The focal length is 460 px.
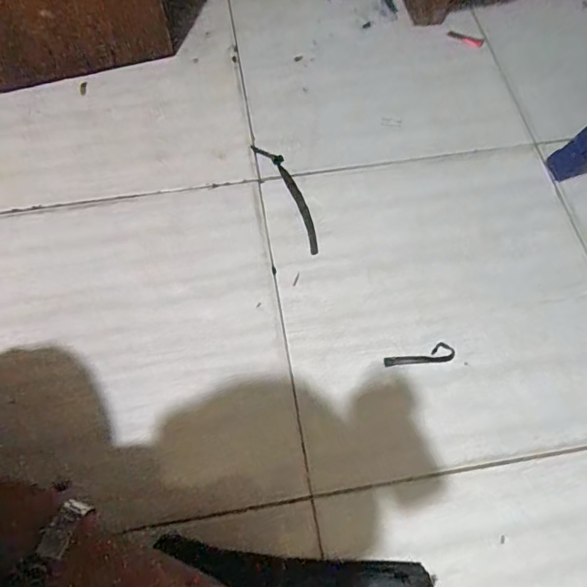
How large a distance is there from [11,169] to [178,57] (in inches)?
11.53

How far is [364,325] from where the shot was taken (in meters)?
0.545

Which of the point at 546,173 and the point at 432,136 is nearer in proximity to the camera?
the point at 546,173

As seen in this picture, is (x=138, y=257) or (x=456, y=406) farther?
(x=138, y=257)

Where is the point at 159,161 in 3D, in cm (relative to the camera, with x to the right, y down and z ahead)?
(-18.7, -18.5, 63.8)

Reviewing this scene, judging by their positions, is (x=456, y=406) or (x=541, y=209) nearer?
(x=456, y=406)

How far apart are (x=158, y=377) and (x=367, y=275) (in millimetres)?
277

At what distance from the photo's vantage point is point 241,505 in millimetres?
476

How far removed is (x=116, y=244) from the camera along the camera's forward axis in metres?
0.582

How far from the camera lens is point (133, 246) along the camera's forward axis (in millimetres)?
582

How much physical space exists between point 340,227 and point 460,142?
28.2cm

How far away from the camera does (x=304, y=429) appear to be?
0.501m

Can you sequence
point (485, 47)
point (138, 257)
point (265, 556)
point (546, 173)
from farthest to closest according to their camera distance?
point (485, 47)
point (546, 173)
point (138, 257)
point (265, 556)

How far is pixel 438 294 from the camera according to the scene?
0.566 metres

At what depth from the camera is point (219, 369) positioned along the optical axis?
529 mm

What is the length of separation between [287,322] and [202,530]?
23.6cm

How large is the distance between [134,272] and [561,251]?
0.543 meters

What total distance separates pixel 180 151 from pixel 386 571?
1.854 ft

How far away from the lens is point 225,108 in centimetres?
66.8

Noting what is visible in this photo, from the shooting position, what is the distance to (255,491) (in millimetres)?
481

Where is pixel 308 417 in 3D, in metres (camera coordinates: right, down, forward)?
(0.016, 0.135, 0.505)

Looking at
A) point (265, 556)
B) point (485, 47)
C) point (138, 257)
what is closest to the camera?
point (265, 556)

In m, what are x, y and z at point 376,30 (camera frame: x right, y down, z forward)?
(0.135, -0.429, 0.744)
